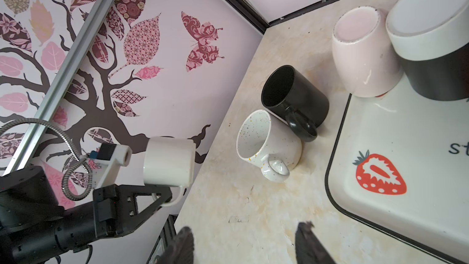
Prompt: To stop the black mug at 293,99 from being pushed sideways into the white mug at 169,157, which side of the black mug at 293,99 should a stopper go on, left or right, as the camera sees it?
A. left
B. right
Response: A

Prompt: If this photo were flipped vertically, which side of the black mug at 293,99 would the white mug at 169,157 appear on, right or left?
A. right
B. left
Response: B

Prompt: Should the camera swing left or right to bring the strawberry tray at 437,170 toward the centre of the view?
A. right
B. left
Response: A

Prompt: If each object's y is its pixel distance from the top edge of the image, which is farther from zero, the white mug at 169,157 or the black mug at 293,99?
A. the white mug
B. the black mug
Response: A

